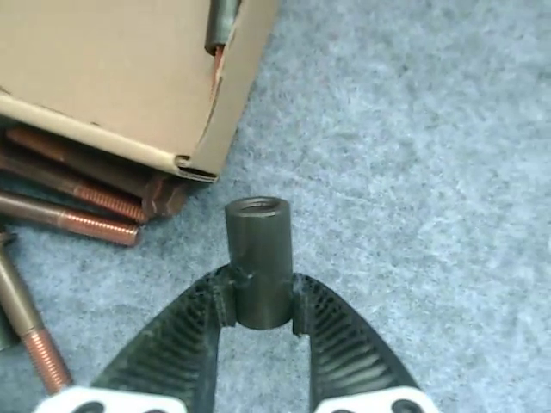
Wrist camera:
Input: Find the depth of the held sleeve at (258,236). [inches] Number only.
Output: 3.8
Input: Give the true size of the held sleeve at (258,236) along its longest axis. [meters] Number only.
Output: 0.036
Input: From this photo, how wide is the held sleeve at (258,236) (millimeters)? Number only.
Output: 16
